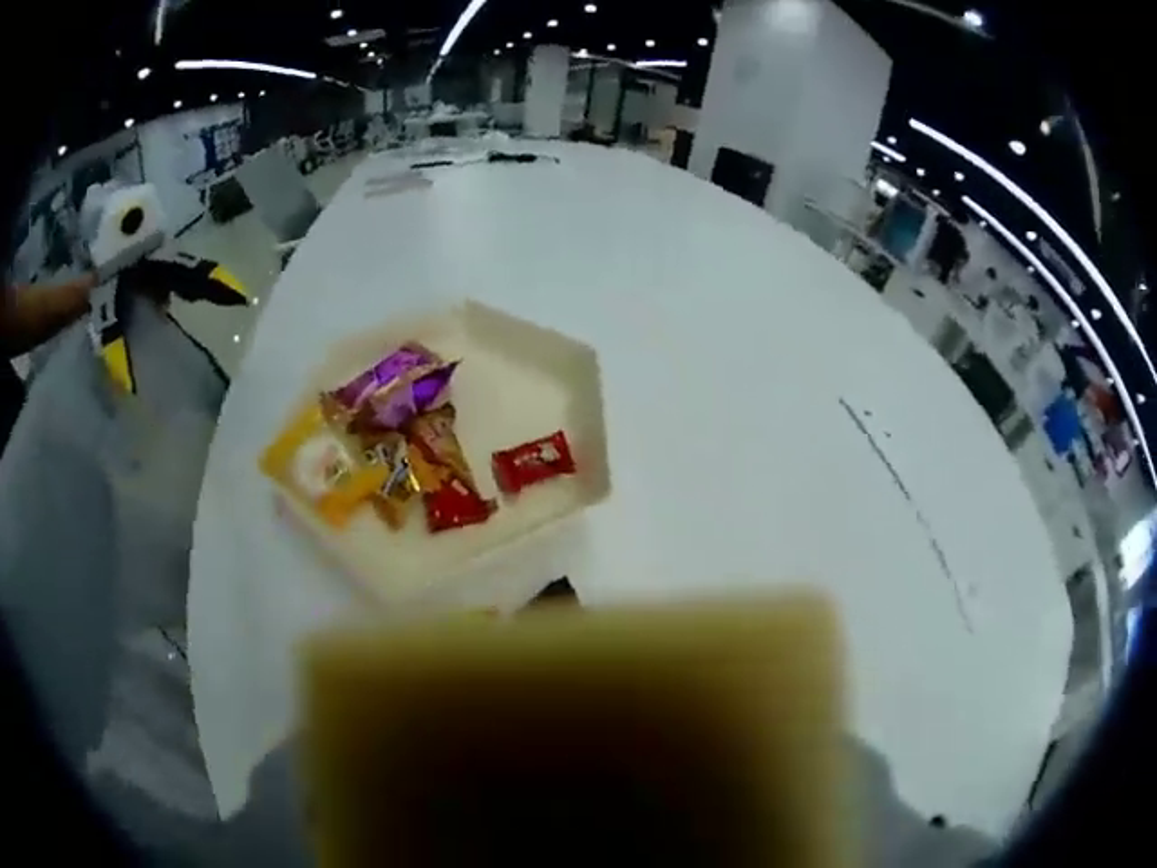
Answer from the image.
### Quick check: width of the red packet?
Approximately 0.024 meters

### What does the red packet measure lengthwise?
Approximately 0.043 meters

